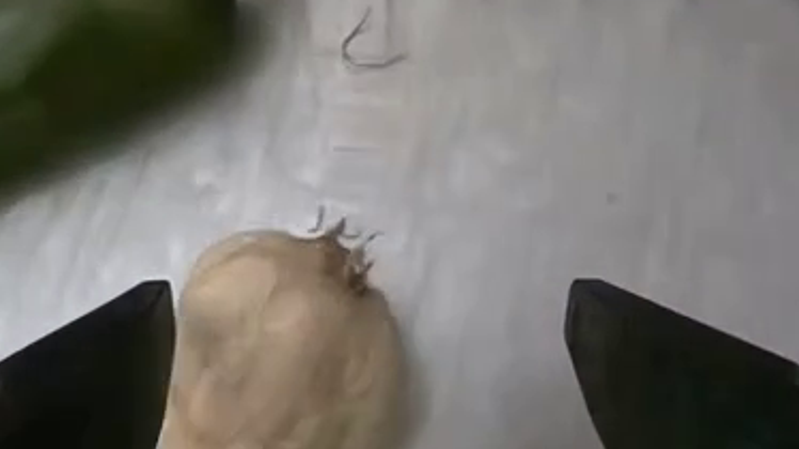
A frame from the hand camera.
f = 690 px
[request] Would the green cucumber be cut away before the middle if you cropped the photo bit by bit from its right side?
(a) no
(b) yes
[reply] (a)
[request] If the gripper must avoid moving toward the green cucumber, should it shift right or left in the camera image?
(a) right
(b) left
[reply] (a)
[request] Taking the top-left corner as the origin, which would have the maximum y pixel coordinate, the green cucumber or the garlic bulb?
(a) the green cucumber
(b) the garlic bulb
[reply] (b)
